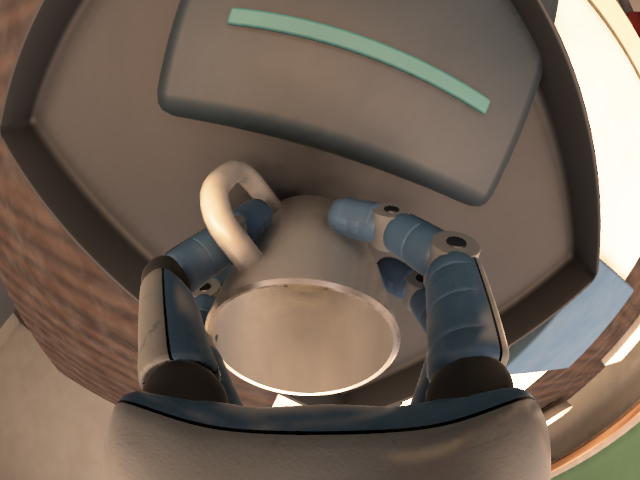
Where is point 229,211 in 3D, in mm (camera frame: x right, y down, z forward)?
(-32, -10, 87)

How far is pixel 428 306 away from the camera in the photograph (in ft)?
0.212

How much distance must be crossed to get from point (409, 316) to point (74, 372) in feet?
2.486

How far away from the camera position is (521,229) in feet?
0.551

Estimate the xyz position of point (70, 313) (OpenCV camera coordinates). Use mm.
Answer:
(-368, 108, 248)

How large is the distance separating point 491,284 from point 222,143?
0.787 ft

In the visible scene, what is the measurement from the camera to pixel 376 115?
0.116 meters

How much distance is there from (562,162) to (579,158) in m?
0.024

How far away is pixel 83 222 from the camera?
0.142 metres

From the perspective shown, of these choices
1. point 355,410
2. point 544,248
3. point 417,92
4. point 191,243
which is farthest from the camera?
point 544,248

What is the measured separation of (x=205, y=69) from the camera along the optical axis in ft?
0.336

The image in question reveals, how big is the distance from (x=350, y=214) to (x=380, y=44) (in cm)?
8.2

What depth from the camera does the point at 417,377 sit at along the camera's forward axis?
0.767 feet

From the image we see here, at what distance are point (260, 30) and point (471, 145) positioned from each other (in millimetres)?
125

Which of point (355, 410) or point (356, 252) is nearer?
point (355, 410)

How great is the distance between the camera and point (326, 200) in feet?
0.491

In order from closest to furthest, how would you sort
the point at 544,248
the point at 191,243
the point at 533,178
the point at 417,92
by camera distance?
the point at 191,243
the point at 417,92
the point at 533,178
the point at 544,248

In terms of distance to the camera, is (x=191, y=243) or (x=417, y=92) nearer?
(x=191, y=243)

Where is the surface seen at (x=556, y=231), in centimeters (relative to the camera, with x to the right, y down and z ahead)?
(21.5, -0.8, 16.8)

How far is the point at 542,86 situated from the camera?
4.13 inches

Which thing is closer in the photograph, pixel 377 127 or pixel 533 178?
pixel 377 127

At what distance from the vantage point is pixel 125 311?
0.230m

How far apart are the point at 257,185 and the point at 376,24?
101 millimetres
